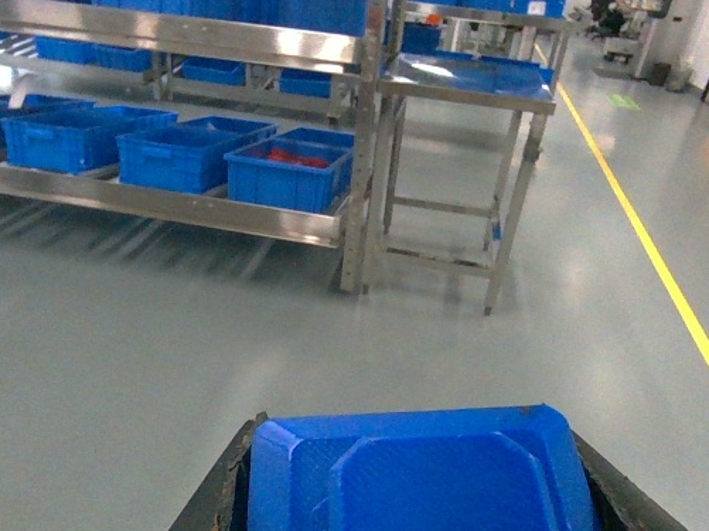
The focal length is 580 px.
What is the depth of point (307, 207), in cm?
188.1
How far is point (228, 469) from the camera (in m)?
0.07
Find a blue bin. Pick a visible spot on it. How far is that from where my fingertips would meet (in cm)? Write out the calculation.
Where the fingertips would meet: pixel (399, 443), depth ≈ 10.0 cm
Blue bin: pixel (258, 179), depth ≈ 186.7 cm
Forward = object depth - fingertip depth = 186.7 - 10.0 = 176.7 cm
Right of the fingertips ≈ -30.7 cm
Down from the fingertips ≈ -46.2 cm
Straight-line distance = √(forward² + right² + down²) = √(176.7² + (-30.7)² + (-46.2)²) = 185.2 cm
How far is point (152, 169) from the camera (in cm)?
195.3
